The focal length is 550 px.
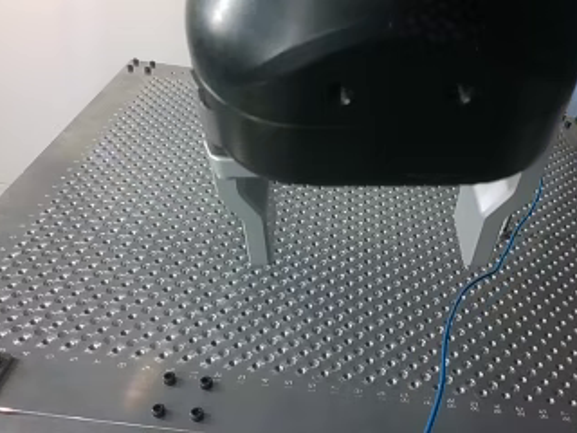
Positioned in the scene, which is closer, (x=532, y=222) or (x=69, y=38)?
(x=532, y=222)

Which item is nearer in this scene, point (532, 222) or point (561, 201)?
point (532, 222)

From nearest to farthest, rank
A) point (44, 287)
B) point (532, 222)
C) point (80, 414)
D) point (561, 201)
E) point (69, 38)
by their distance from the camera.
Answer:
point (80, 414) → point (44, 287) → point (532, 222) → point (561, 201) → point (69, 38)

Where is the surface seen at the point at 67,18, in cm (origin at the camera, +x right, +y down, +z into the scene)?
(-55.3, -49.6, 144.1)

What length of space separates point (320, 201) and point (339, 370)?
0.876ft

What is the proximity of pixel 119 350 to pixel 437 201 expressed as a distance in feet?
1.426

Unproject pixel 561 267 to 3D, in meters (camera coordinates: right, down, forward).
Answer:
(0.317, 0.060, 0.618)

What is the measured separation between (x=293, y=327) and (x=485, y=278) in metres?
0.229

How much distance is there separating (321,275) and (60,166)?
1.203 feet

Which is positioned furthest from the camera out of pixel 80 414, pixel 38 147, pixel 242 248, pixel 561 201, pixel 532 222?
pixel 38 147

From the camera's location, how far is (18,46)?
1.497 metres

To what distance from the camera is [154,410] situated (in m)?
0.429

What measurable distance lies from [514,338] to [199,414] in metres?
0.307

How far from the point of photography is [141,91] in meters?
0.910

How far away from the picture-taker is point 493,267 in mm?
605

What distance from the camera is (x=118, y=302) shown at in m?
0.526

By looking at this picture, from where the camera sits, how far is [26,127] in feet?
5.398

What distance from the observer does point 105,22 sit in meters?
1.437

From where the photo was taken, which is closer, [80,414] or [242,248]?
[80,414]

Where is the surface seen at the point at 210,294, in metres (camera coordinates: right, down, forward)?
(-0.077, 0.077, 0.544)

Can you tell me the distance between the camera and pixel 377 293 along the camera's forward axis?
0.561 m

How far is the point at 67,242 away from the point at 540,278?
0.514 m

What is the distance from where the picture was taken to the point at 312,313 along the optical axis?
20.89 inches
